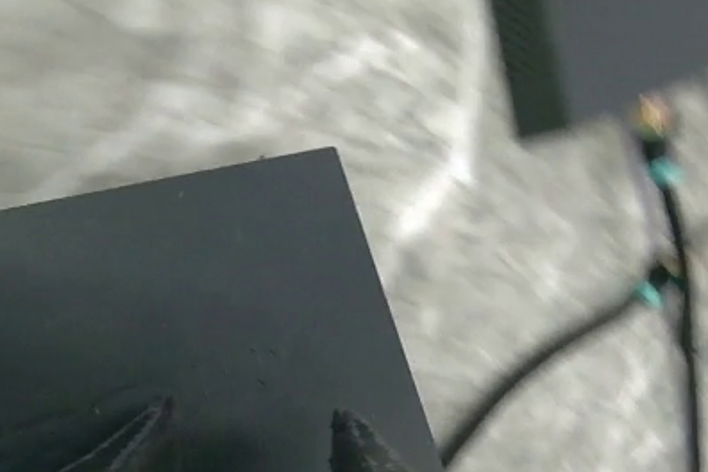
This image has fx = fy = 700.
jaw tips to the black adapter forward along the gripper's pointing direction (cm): 18
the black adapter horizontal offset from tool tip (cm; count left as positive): -13
